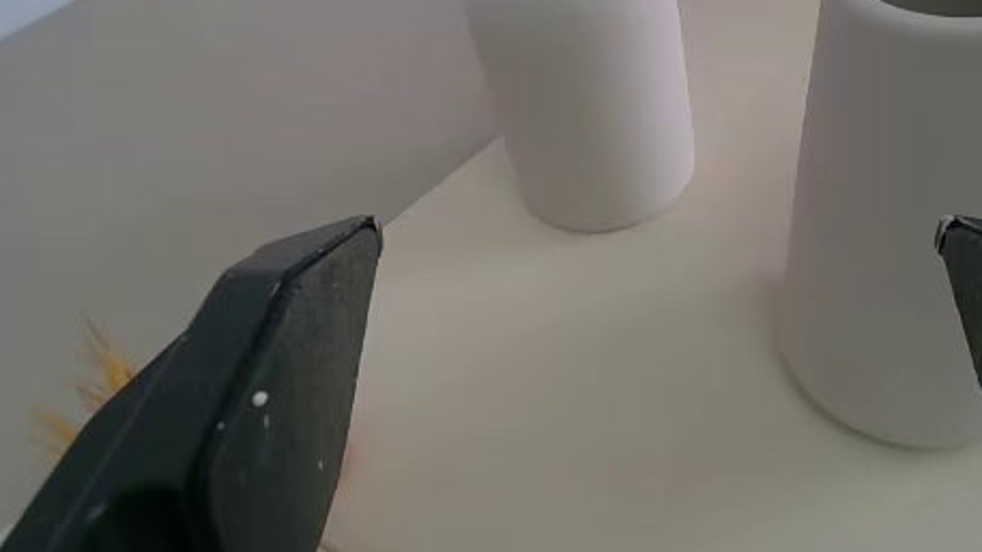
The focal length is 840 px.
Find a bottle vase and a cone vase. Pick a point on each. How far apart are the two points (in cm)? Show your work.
Bottle vase: at (579, 54), depth ≈ 28.2 cm
Cone vase: at (942, 183), depth ≈ 18.9 cm
Gap across the image ≈ 9.3 cm
Depth gap = 28.2 − 18.9 = 9.3 cm
Total distance = √(gap across the image² + depth gap²) = √(9.3² + 9.3²) = 13.2 cm
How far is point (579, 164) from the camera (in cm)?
31.3
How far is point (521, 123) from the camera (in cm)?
30.9
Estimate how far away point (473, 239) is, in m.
0.350
